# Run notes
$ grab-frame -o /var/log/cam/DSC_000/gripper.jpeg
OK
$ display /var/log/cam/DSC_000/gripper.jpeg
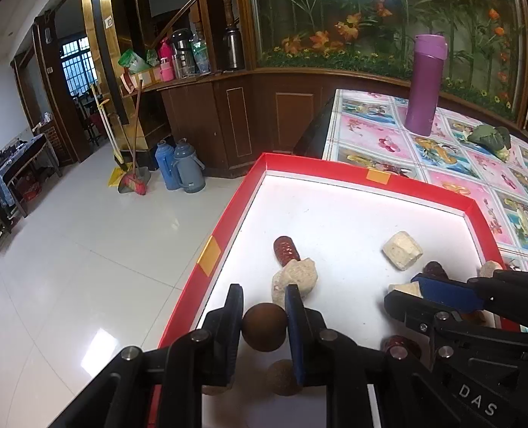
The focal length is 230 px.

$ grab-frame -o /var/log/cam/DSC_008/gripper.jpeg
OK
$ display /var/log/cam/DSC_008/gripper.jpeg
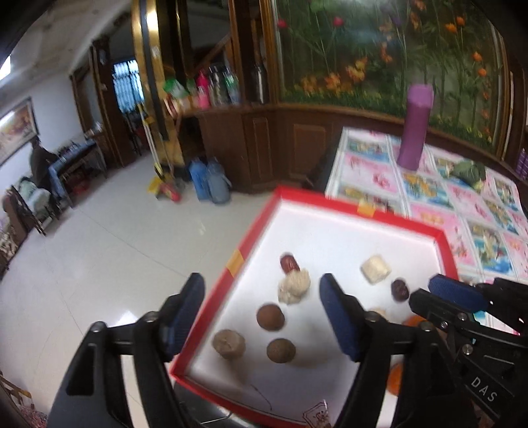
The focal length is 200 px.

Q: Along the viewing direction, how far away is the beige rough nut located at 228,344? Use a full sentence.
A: Measured from the camera, the beige rough nut located at 228,344 is 14 cm away.
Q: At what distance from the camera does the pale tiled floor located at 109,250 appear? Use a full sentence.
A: The depth at the pale tiled floor located at 109,250 is 136 cm.
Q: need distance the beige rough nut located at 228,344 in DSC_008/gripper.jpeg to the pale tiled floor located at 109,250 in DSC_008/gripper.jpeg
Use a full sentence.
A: The distance from the beige rough nut located at 228,344 in DSC_008/gripper.jpeg to the pale tiled floor located at 109,250 in DSC_008/gripper.jpeg is 177 cm.
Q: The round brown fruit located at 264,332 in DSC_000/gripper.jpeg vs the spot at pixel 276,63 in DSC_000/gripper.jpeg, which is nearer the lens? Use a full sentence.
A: Comparing how far the round brown fruit located at 264,332 in DSC_000/gripper.jpeg and the spot at pixel 276,63 in DSC_000/gripper.jpeg are from the camera, the nearer is the round brown fruit located at 264,332 in DSC_000/gripper.jpeg.
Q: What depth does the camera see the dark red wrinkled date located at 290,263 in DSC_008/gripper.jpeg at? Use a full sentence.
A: The image puts the dark red wrinkled date located at 290,263 in DSC_008/gripper.jpeg at a depth of 20 cm.
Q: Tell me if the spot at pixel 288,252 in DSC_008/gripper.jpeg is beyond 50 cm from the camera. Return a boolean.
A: false
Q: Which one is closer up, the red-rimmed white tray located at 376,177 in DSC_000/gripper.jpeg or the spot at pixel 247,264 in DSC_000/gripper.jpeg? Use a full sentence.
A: Comparing the red-rimmed white tray located at 376,177 in DSC_000/gripper.jpeg with the spot at pixel 247,264 in DSC_000/gripper.jpeg, the nearer to the camera is the spot at pixel 247,264 in DSC_000/gripper.jpeg.
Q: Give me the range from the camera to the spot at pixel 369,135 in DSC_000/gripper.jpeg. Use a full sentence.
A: The estimated depth of the spot at pixel 369,135 in DSC_000/gripper.jpeg from the camera is 37 cm.
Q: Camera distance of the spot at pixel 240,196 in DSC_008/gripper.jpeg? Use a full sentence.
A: The camera is separated from the spot at pixel 240,196 in DSC_008/gripper.jpeg by 175 cm.
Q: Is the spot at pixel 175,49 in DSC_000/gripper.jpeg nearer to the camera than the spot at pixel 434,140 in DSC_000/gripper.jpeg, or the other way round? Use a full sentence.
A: The nearer to the camera, of the spot at pixel 434,140 in DSC_000/gripper.jpeg and the spot at pixel 175,49 in DSC_000/gripper.jpeg, is the spot at pixel 434,140 in DSC_000/gripper.jpeg.
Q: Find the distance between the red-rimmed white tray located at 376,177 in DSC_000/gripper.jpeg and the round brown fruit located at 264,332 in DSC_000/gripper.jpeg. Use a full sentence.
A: The 3D distance between the red-rimmed white tray located at 376,177 in DSC_000/gripper.jpeg and the round brown fruit located at 264,332 in DSC_000/gripper.jpeg comes to 20 cm.
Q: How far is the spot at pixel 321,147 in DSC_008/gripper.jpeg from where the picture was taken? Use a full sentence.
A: The spot at pixel 321,147 in DSC_008/gripper.jpeg sits 135 cm from the camera.
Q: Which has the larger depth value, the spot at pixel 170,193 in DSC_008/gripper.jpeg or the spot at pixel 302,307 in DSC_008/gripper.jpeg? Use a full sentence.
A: Comparing the spot at pixel 170,193 in DSC_008/gripper.jpeg with the spot at pixel 302,307 in DSC_008/gripper.jpeg, the object at greater depth is the spot at pixel 170,193 in DSC_008/gripper.jpeg.
